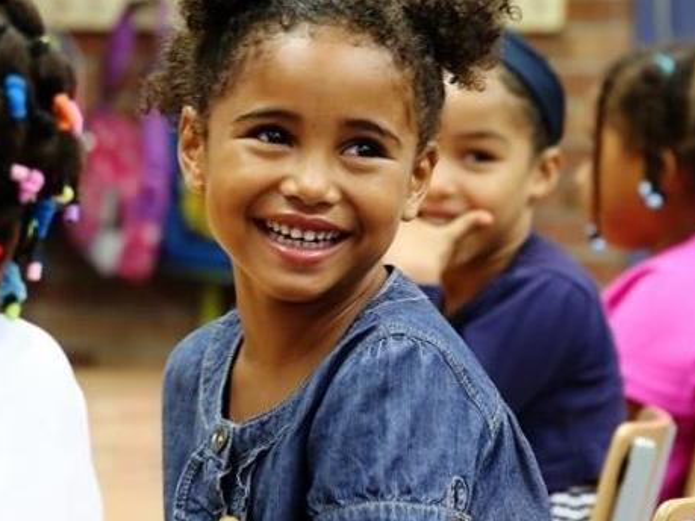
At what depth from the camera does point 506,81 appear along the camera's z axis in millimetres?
2592

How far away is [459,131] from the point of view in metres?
2.57

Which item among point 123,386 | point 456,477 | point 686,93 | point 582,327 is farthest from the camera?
point 123,386

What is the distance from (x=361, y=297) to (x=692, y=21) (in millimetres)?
3096

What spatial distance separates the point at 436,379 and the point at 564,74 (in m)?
3.31

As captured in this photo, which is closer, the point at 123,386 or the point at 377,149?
the point at 377,149

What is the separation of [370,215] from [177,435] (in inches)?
9.4

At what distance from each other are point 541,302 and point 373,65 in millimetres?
777

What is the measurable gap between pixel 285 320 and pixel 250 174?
11 centimetres

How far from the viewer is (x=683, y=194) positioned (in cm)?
318

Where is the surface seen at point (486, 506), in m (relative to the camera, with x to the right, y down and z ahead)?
(0.10, 0.17, 1.59)

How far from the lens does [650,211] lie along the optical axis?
3177mm

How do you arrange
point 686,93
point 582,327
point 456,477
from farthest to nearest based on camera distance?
point 686,93
point 582,327
point 456,477

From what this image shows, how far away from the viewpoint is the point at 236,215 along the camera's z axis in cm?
173

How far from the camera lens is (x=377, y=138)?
1711 mm

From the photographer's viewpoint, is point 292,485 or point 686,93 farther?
point 686,93

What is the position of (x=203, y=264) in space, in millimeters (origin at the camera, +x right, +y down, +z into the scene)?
(-302, 8, 4823)

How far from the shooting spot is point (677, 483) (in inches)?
119

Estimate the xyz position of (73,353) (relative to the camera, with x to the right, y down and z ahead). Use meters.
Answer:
(-0.61, 0.21, 5.07)

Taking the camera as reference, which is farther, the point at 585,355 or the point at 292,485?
the point at 585,355

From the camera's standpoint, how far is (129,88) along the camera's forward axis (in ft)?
15.9

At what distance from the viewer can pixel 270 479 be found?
1614 millimetres

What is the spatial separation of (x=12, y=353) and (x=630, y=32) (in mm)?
3497
